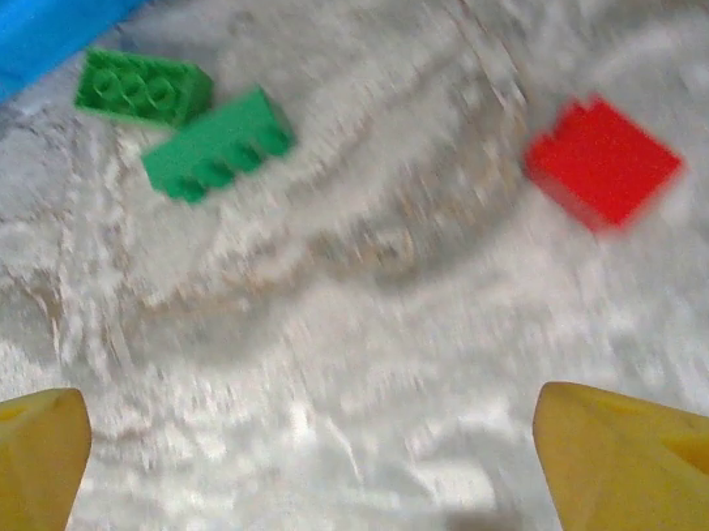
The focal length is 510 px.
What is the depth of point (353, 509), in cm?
21.8
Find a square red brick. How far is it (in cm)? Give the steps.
Location: (602, 161)
Endpoints: (555, 125), (647, 205)
Size in the image = √((647 − 555)² + (205 − 125)²) = 122 px
Real size ≈ 4.1 cm
Distance from the camera = focal length × real size / size in the image = 510 × 4.1 / 122 = 17.1 cm
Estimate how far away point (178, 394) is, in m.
0.246
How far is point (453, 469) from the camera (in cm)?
20.9
